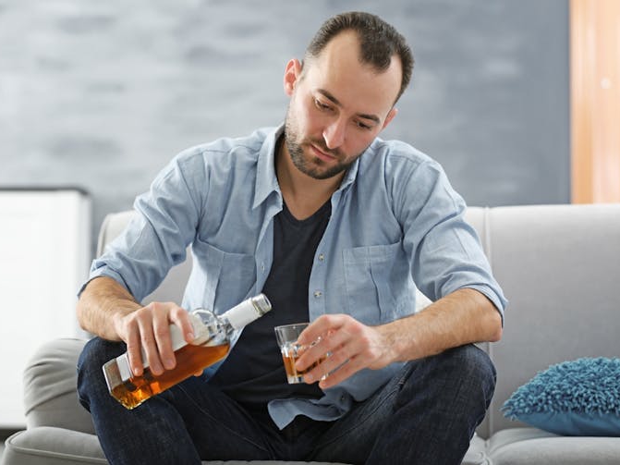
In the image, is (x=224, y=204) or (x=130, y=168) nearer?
(x=224, y=204)

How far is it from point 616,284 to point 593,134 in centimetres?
154

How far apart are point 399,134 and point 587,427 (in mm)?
2013

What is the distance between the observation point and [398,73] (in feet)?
5.54

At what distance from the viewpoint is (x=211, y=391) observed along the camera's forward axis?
1548 mm

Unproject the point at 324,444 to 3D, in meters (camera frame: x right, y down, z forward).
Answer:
(0.03, 0.37, 1.54)

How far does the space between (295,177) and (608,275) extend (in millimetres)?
791

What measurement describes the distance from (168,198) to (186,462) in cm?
54

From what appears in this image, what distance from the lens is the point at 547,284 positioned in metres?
2.03

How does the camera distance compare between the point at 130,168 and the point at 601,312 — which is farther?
the point at 130,168

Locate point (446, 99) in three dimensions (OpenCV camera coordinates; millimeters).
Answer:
(556, -541, 3531)

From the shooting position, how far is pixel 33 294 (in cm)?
331

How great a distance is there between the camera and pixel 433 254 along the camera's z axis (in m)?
1.61

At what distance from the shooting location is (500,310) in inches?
59.8

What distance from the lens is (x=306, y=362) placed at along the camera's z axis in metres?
1.24

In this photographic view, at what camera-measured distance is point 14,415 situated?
3.29 metres

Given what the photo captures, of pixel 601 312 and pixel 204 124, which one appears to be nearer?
pixel 601 312

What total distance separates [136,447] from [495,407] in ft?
3.12

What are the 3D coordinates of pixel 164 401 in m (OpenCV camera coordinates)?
(-0.23, 0.27, 1.40)

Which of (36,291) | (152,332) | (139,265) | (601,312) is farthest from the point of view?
(36,291)

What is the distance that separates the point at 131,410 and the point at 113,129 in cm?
250

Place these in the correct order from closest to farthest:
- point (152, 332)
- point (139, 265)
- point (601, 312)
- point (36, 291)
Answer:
point (152, 332) < point (139, 265) < point (601, 312) < point (36, 291)

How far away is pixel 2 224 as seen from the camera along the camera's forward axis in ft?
11.0
